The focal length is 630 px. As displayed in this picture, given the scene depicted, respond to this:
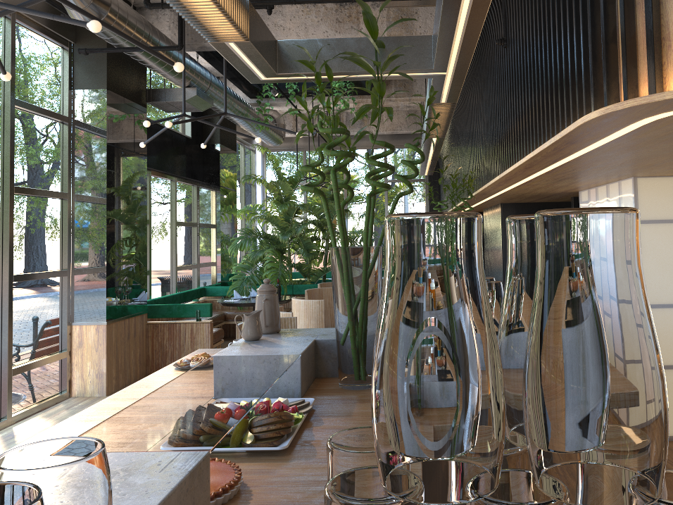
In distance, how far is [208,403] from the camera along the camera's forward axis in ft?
5.33

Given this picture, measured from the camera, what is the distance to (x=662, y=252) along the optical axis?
4640 millimetres

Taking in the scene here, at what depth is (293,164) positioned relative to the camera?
49.3ft

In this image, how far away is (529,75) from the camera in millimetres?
3483

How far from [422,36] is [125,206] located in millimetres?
5537

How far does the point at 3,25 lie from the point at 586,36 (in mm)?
5505

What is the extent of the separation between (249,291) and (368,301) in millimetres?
6925

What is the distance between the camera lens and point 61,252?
6.91 meters

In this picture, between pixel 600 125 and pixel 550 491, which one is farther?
pixel 600 125

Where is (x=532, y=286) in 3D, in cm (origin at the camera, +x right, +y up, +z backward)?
(17, -3, -55)

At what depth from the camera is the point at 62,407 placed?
21.6ft

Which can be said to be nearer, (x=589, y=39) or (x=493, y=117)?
(x=589, y=39)

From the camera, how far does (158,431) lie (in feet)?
4.61

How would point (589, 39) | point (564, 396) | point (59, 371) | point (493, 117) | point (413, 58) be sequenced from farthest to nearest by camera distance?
point (59, 371)
point (493, 117)
point (413, 58)
point (589, 39)
point (564, 396)

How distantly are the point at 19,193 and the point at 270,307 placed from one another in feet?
14.3

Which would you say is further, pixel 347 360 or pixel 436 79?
pixel 436 79

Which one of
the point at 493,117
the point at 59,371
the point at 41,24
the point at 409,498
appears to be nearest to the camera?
the point at 409,498

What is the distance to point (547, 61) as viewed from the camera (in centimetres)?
308

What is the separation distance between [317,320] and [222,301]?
428 cm

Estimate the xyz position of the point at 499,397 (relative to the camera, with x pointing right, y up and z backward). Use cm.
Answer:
(12, -11, -46)

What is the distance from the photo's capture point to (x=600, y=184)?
209 inches

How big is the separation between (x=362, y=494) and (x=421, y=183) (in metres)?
14.4

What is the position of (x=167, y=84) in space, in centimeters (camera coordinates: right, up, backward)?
(-255, 253, -953)
